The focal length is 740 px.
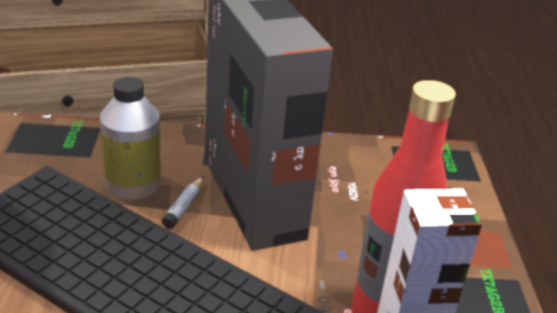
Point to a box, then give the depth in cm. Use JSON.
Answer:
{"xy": [428, 265], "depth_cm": 50.5}

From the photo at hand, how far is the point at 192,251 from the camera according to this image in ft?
2.277

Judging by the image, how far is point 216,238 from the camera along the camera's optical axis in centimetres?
73.8

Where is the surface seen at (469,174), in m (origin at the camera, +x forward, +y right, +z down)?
(0.865, 0.221, 0.021)

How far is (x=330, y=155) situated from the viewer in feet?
2.874

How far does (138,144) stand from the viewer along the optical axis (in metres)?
0.743

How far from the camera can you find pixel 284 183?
2.264 ft

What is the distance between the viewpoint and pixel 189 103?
6.226ft

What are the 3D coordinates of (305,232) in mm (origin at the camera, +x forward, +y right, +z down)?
(737, 26, 76)

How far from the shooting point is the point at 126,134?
73.3cm

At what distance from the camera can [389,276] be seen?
550mm
